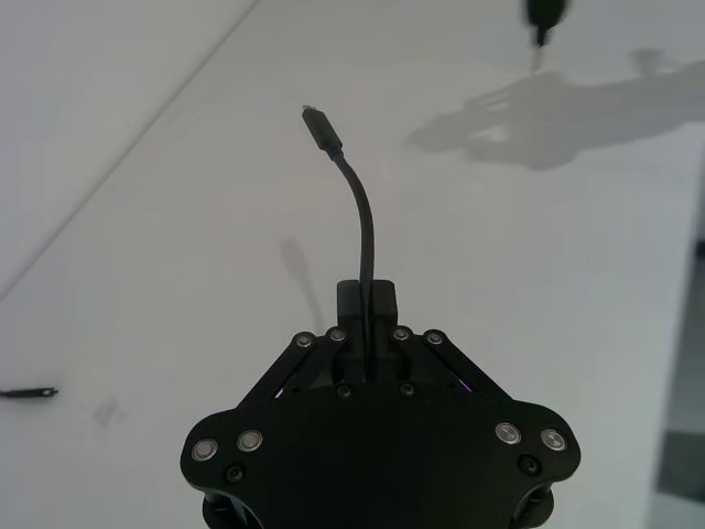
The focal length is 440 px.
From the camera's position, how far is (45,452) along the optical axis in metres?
0.328

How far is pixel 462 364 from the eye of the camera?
138 mm

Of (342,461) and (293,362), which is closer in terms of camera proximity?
(342,461)

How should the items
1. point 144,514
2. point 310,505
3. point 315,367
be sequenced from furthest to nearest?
1. point 144,514
2. point 315,367
3. point 310,505

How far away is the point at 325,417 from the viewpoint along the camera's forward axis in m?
0.106

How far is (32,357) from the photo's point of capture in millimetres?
379

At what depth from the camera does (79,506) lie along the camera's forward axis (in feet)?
0.988

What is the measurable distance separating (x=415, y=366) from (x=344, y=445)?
0.152 feet

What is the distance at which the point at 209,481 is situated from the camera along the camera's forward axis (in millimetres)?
93

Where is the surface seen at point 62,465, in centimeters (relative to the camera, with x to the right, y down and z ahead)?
(-21.6, 14.9, 32.0)

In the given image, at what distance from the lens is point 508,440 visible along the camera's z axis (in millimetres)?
100

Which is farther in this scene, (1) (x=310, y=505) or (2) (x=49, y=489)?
(2) (x=49, y=489)

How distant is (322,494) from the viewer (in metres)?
0.089

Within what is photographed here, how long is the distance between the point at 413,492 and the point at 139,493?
28.8 centimetres

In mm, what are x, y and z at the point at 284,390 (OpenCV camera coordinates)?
(-20, 37, 130)

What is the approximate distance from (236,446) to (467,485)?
5.2cm
